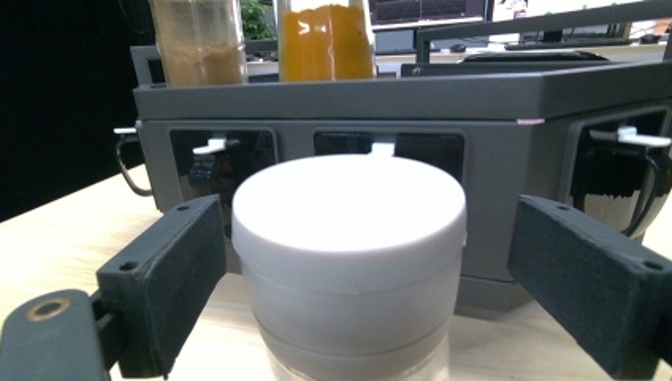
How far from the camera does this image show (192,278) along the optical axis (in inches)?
3.18

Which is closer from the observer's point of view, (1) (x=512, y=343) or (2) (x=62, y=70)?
(1) (x=512, y=343)

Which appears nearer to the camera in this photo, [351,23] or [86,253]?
[351,23]

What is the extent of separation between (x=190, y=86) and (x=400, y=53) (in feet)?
5.382

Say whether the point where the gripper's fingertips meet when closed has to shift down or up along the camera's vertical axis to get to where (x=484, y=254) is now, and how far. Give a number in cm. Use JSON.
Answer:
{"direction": "down", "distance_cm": 2.6}

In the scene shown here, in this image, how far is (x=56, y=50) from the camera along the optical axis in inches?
48.54

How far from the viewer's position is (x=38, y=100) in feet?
3.940

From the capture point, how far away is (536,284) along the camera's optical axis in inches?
3.57

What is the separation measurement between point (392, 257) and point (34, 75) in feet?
5.149

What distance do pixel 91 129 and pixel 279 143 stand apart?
153.2 cm

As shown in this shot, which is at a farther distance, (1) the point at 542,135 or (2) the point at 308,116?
(2) the point at 308,116

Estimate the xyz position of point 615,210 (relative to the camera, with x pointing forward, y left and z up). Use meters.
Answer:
(0.196, -0.161, -0.011)

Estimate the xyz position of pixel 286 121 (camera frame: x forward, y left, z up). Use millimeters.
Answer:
(201, 28, 40)

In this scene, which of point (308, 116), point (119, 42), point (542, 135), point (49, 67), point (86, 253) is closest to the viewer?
point (542, 135)

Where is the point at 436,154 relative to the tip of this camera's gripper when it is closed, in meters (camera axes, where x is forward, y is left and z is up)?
(0.057, -0.041, 0.024)

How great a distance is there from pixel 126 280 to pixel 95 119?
1.662 m

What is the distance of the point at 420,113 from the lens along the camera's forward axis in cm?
16.9

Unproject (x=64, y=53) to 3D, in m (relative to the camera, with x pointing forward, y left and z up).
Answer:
(1.260, 0.995, 0.505)

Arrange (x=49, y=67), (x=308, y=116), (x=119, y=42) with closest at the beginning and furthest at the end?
(x=308, y=116) < (x=49, y=67) < (x=119, y=42)

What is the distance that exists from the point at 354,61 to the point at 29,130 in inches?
56.75

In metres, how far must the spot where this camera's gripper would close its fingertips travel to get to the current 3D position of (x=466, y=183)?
0.079

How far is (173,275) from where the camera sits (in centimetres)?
7.3

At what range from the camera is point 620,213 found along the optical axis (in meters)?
0.199

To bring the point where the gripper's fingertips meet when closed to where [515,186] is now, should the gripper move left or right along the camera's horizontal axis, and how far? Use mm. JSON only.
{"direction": "right", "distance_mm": 75}

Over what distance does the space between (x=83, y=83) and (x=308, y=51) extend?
1.517 meters

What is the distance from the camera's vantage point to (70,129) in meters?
1.312

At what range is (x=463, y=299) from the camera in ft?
0.619
